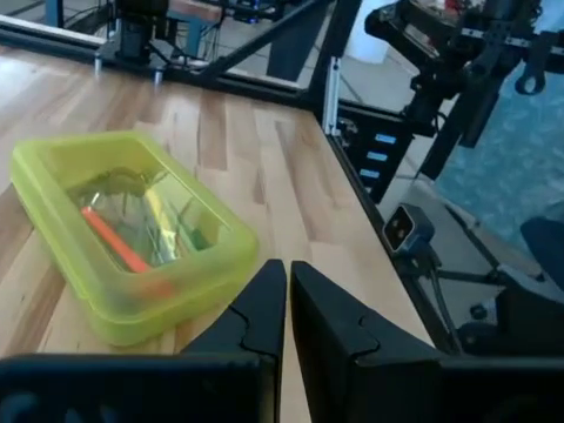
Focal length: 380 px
camera range to pixel (287, 131) = 26.2 inches
pixel (458, 322) vs pixel (252, 287) nearer = pixel (252, 287)
camera range to pixel (154, 154) = 14.6 inches
